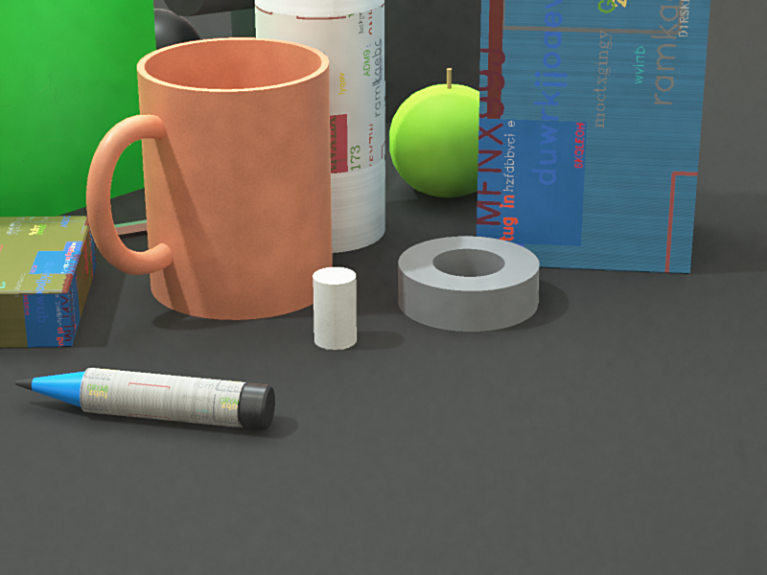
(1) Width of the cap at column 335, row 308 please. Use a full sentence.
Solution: The width of the cap at column 335, row 308 is 0.7 inches.
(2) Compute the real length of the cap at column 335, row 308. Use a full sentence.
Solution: From one end to the other, the cap at column 335, row 308 is roughly 1.3 inches.
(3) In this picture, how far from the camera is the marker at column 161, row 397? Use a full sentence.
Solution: The distance between the camera and the marker at column 161, row 397 comes out to 25.7 inches.
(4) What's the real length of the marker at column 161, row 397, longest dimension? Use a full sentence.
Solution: The object referred to as the marker at column 161, row 397 is roughly 4.1 inches long.
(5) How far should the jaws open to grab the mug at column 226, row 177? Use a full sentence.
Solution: The width of the mug at column 226, row 177 is 4.2 inches.
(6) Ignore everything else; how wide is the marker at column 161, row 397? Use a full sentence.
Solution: Edge to edge, the marker at column 161, row 397 spans 0.7 inches.
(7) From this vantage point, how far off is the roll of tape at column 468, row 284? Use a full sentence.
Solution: Judging by eye, the roll of tape at column 468, row 284 is 28.9 inches from the camera.
